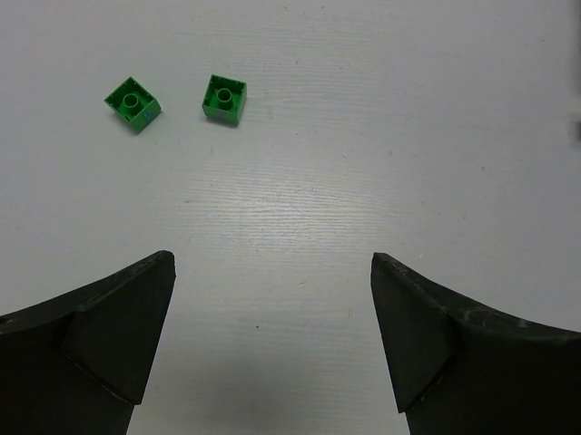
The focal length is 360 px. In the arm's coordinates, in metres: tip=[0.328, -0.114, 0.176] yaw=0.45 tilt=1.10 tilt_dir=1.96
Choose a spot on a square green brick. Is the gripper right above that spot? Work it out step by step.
Square green brick: pixel (130, 100)
Where the gripper would land: (259, 280)
Gap right in the picture ~ -0.116 m
Gap up in the picture ~ 0.154 m
Picture right, in the arm's axes = (cos(yaw), sin(yaw)) = (cos(0.45), sin(0.45)) = (0.900, 0.435)
Picture up, in the arm's axes = (-sin(yaw), cos(yaw)) = (-0.435, 0.900)
Move = gap right * picture right + gap up * picture up = -0.116 * (0.900, 0.435) + 0.154 * (-0.435, 0.900) = (-0.171, 0.088) m
Goal = tip + move = (0.328, -0.114) + (-0.171, 0.088) = (0.157, -0.026) m
Distance to move = sqrt((-0.171)**2 + 0.088**2) = 0.192 m
Lined up (within 0.02 m)? 0.192 >= 0.02, so no
